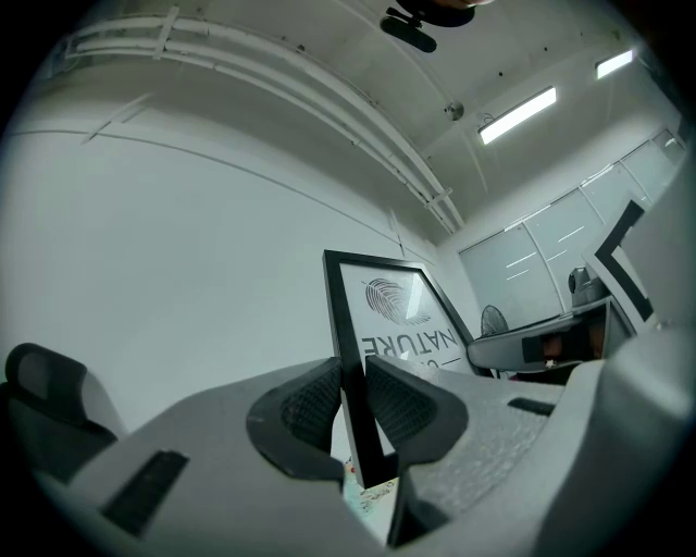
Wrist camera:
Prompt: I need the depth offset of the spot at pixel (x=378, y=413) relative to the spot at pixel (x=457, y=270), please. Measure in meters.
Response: -2.078 metres

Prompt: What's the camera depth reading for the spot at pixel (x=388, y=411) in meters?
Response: 0.079 metres

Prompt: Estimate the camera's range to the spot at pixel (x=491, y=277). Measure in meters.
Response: 1.801 metres

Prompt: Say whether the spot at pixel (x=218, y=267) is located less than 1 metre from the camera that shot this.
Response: yes

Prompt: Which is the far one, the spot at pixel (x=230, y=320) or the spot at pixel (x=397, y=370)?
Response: the spot at pixel (x=230, y=320)

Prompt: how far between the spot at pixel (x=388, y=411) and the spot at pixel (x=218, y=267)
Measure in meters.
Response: 0.662 metres

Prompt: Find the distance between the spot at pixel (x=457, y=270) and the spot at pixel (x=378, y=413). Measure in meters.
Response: 2.630 metres

